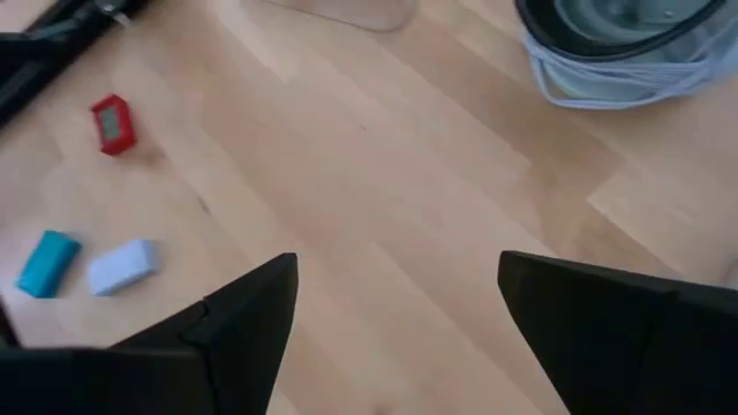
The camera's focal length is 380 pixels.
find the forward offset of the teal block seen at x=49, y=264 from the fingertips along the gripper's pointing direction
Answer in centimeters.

about 23.1 centimeters

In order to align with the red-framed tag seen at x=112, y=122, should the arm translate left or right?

left

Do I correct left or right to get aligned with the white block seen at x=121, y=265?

left

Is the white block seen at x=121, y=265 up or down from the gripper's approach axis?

down

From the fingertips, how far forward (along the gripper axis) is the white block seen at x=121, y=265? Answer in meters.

about 0.216 meters

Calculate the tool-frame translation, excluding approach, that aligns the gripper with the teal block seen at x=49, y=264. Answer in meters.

left 0.332 meters / down 0.129 meters

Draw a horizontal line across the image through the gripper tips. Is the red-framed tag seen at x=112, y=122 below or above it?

above

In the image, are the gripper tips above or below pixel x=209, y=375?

above

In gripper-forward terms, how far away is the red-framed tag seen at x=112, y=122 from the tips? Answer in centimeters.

about 31.8 centimeters

